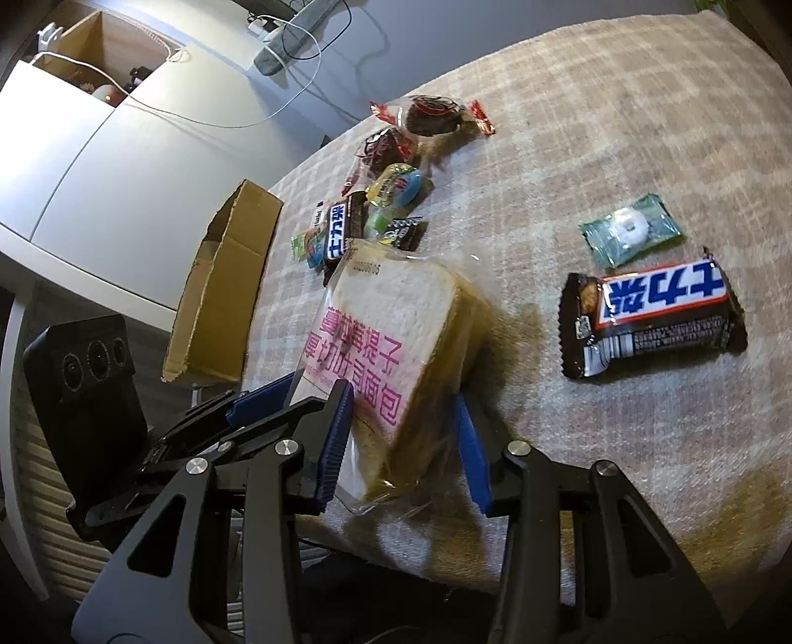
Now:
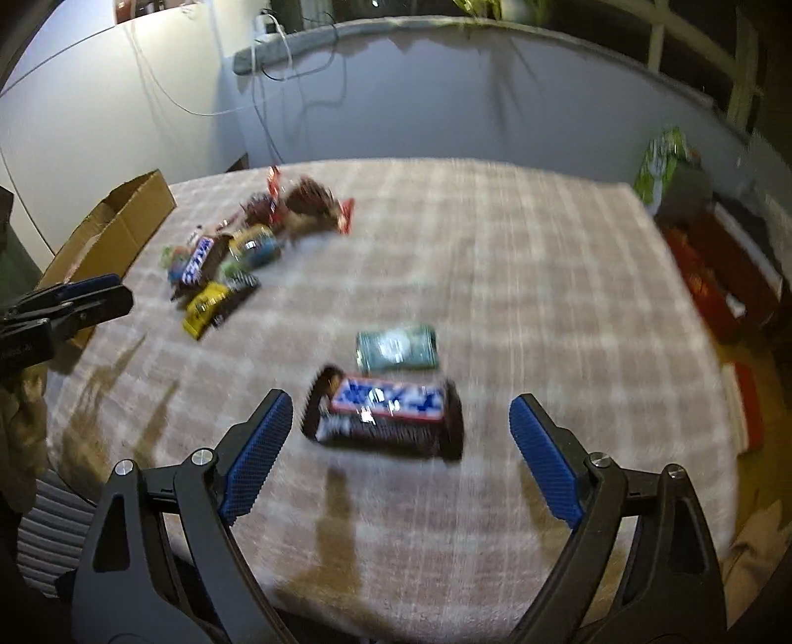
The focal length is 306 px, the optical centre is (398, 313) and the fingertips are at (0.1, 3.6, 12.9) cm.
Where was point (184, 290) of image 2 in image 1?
[335, 267]
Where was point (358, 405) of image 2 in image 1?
[634, 310]
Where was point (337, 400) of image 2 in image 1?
[605, 313]
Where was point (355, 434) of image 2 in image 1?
[640, 350]
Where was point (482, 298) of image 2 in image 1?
[678, 149]
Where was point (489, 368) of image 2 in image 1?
[730, 224]
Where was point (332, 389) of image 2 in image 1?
[587, 304]
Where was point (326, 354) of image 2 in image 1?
[553, 265]
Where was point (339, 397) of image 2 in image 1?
[606, 308]
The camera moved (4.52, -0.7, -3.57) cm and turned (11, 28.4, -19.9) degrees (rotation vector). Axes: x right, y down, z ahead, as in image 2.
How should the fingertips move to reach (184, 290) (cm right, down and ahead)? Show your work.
Match in image 1: (335, 267)
Lens distortion: too large to triangulate
Depth: about 20.7 cm
Right of the camera: about -17.6 cm
Down from the camera: about -1.9 cm
From the fingertips = (right, down, depth) - fingertips = (-17.6, -1.9, 20.7) - (0.1, 3.6, 12.9) = (-17.7, -5.5, 7.8) cm
Would closing now pinch that exact spot? no
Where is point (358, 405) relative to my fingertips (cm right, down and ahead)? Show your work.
Match in image 1: (634, 310)
Lens distortion: too large to triangulate
Depth: about 13.9 cm
Right of the camera: about -1.9 cm
Down from the camera: about 4.4 cm
From the fingertips = (right, down, depth) - fingertips = (-1.9, 4.4, 13.9) - (0.1, 3.6, 12.9) = (-2.0, 0.8, 1.0) cm
Would closing now pinch that exact spot? maybe
